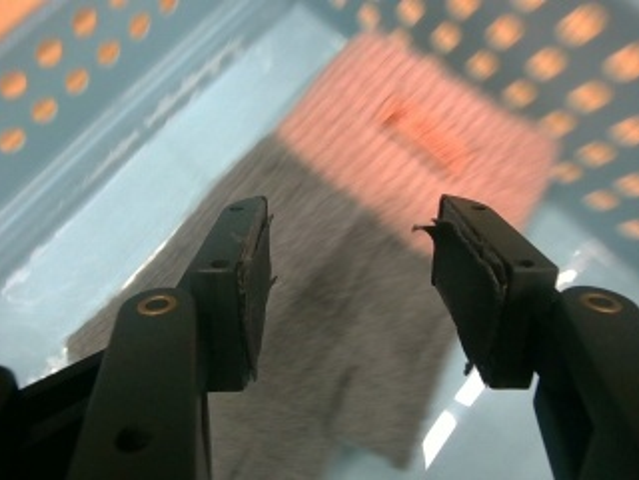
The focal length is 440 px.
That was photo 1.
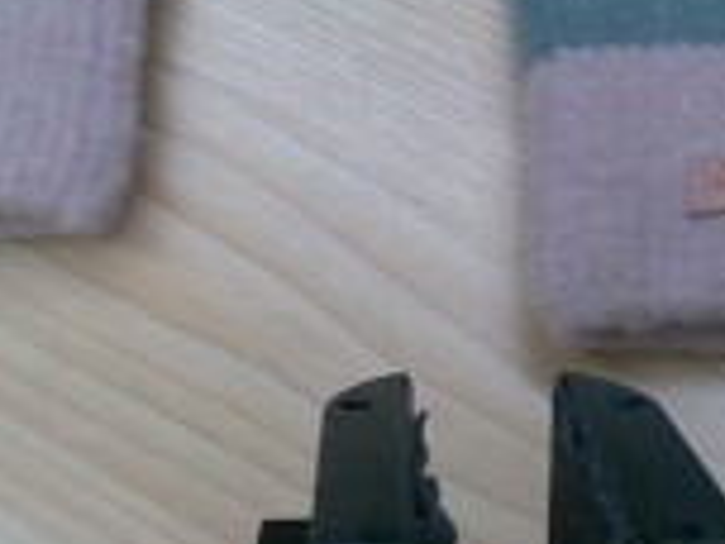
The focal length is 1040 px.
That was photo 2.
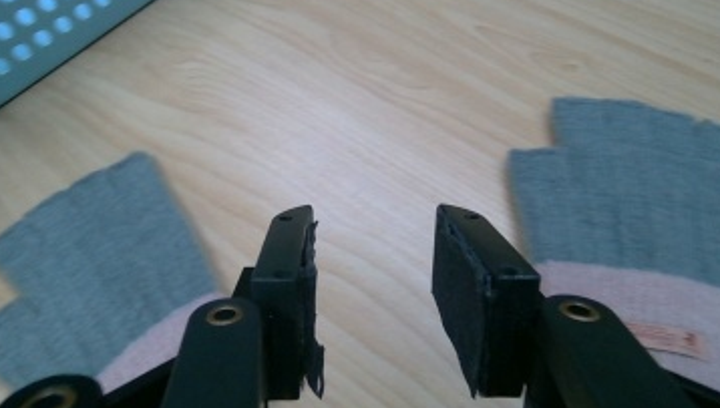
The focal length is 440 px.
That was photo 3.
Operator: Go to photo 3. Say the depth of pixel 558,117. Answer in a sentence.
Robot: Judging by eye, pixel 558,117 is 23.5cm from the camera.
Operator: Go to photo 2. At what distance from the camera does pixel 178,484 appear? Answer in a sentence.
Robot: From where the picture was taken, pixel 178,484 is about 17.9cm away.
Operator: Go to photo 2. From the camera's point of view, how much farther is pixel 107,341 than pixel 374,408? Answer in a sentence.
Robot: Measured from the camera, pixel 107,341 sits behind pixel 374,408 by 9.2cm.
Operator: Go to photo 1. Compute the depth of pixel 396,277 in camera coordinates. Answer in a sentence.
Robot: The range from the camera to pixel 396,277 is 14.1cm.
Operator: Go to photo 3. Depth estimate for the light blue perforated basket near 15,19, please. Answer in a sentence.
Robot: The picture puts the light blue perforated basket near 15,19 at a depth of 24.3cm.
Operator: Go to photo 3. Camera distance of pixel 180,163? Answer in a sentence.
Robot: Pixel 180,163 lies at roughly 23.9cm from the camera.
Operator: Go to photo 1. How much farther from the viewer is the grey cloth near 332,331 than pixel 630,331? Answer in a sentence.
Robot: The additional distance from the camera to the grey cloth near 332,331, beyond pixel 630,331, is 7.8cm.
